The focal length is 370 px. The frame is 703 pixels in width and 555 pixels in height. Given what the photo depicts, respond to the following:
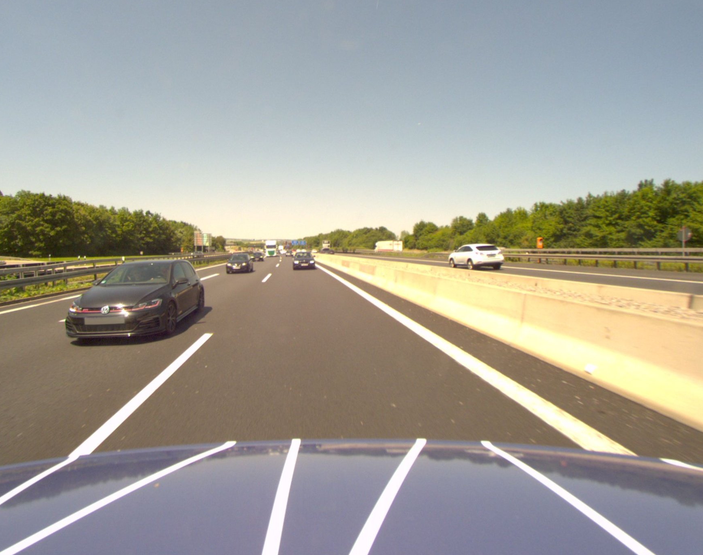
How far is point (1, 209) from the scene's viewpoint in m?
61.2

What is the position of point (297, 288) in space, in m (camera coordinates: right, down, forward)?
(-2.51, 0.46, 15.84)

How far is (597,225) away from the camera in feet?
232

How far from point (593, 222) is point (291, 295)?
71.5m

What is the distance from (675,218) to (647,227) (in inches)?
136

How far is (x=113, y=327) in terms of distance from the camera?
5649 mm

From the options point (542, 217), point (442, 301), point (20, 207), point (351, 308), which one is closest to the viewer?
point (442, 301)

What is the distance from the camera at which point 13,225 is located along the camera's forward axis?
60849mm

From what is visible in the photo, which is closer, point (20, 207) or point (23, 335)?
point (23, 335)

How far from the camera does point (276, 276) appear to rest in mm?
22747

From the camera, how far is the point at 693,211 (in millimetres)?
56918

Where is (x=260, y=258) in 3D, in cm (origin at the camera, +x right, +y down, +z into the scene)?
(-1421, -284, 5393)

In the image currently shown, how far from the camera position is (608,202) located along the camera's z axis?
68664mm

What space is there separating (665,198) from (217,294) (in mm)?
70290

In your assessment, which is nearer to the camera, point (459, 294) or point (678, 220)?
point (459, 294)

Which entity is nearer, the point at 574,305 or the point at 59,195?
the point at 574,305

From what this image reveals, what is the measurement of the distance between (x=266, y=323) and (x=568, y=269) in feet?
71.4

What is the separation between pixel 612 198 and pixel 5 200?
108 metres

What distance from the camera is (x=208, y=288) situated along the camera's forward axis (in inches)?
643

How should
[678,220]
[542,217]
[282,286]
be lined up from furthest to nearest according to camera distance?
[542,217]
[678,220]
[282,286]

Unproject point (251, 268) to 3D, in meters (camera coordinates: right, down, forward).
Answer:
(-7.65, -0.64, 26.42)

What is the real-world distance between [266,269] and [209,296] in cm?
1711

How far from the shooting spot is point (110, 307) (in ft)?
19.1
